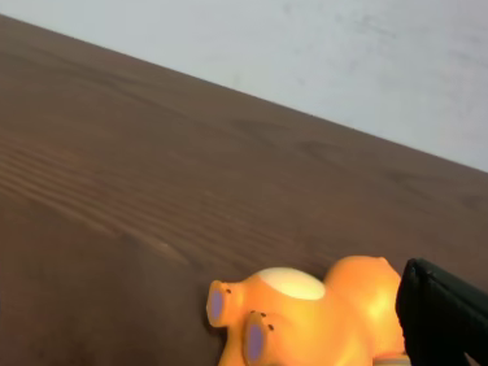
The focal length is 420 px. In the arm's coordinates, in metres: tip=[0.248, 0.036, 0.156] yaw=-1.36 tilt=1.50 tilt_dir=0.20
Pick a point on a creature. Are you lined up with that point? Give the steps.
Creature: pixel (318, 313)
Going straight down, the gripper lands: below the image
Gap right in the image ~ 0.095 m
Gap up in the image ~ 0.080 m
Image right, in the arm's axes = (cos(yaw), sin(yaw)) = (cos(-1.36), sin(-1.36)) = (0.209, -0.978)
Image up, in the arm's axes = (-sin(yaw), cos(yaw)) = (0.978, 0.209)
Move = gap right * image right + gap up * image up = 0.095 * (0.209, -0.978) + 0.080 * (0.978, 0.209) = (0.098, -0.076) m
Target = tip + move = (0.248, 0.036) + (0.098, -0.076) = (0.346, -0.040) m
Length of the move = sqrt(0.098**2 + (-0.076)**2) = 0.124 m
Lined up (within 0.02 m)? 0.124 >= 0.02, so no
